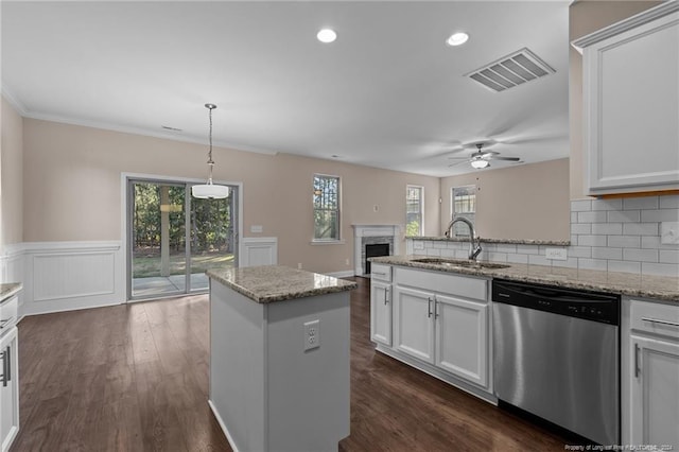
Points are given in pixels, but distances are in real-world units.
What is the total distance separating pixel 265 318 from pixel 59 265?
4.65 metres

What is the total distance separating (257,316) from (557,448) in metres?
1.76

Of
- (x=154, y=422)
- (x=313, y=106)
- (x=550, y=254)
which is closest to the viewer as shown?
(x=154, y=422)

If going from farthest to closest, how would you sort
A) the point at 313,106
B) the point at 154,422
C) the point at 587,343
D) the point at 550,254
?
the point at 313,106
the point at 550,254
the point at 154,422
the point at 587,343

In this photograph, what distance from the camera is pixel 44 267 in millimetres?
4137

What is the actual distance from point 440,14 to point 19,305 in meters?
5.74

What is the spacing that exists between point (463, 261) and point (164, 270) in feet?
15.5

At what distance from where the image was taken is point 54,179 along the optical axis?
420cm

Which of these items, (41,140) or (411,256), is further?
(41,140)

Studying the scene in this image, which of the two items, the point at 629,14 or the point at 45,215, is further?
the point at 45,215

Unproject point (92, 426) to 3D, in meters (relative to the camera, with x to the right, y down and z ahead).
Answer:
(-1.51, 1.22, 1.86)

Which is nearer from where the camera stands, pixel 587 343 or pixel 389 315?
pixel 587 343

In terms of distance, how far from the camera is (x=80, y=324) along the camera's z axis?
147 inches

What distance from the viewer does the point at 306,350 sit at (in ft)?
4.55

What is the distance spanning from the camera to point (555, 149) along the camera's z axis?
6133mm

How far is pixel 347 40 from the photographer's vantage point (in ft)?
8.29

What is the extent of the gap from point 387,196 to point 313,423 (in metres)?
7.07

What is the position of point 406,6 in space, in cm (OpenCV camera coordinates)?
(47, -154, 213)

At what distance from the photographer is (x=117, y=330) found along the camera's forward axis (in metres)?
3.53

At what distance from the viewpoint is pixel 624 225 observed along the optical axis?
192 cm

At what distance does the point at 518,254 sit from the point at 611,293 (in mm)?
916

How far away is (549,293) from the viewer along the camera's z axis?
1710mm

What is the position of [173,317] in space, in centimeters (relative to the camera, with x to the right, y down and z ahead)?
(-217, 120, 398)
